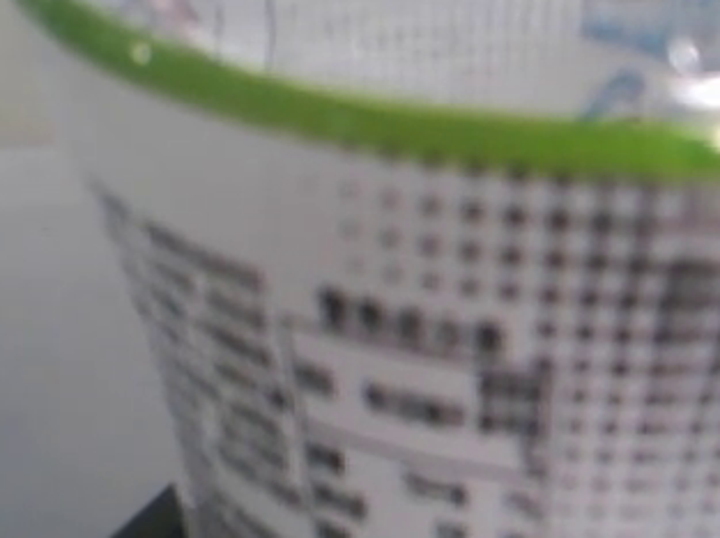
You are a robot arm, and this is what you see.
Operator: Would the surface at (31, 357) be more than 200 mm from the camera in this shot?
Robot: yes
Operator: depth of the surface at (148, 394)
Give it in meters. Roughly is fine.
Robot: About 0.26 m.
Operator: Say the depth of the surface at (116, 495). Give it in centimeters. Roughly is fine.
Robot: I'd estimate 23 cm.
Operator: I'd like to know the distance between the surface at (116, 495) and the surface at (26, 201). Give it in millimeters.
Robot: I get 120 mm.
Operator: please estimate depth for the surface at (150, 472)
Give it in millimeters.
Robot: It's 235 mm away.
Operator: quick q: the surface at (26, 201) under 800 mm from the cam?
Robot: yes
